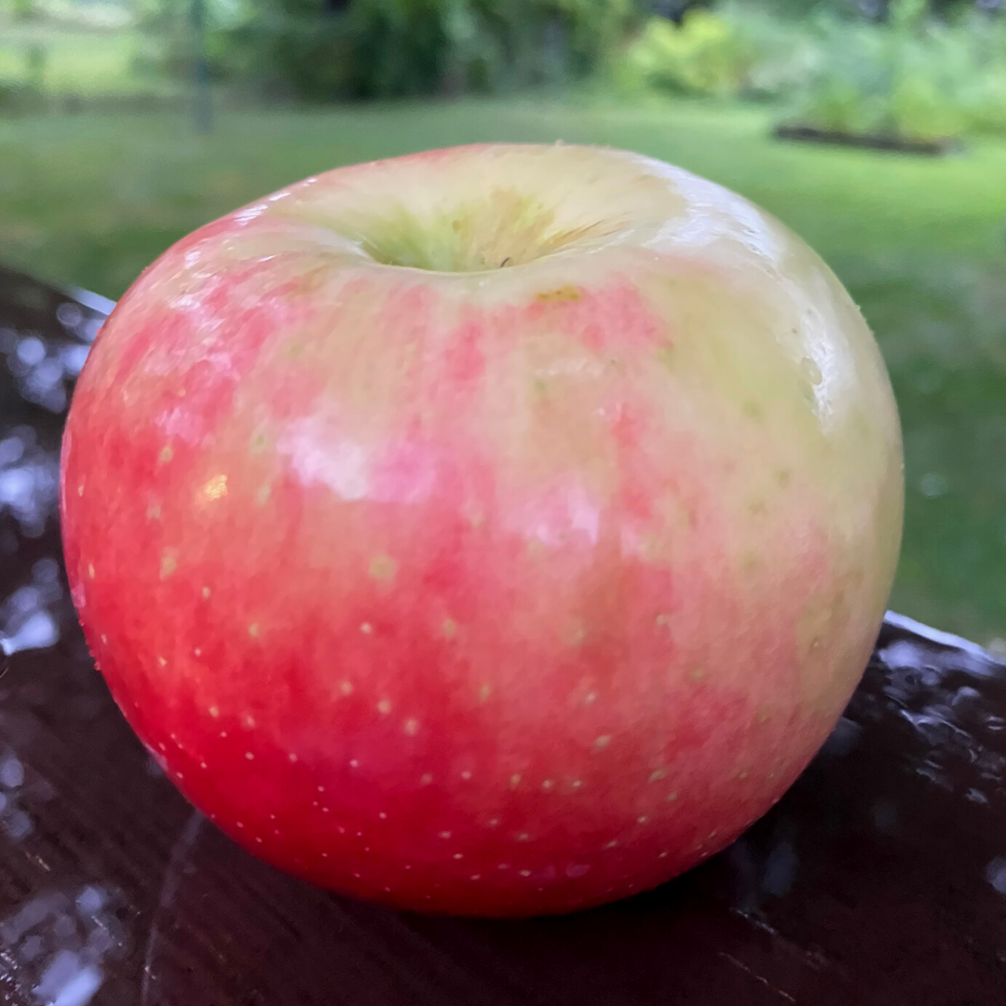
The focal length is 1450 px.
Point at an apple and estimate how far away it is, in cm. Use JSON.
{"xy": [484, 519], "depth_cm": 13.0}
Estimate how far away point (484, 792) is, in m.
0.138
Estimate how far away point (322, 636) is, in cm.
13.4
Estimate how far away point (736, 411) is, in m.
0.136
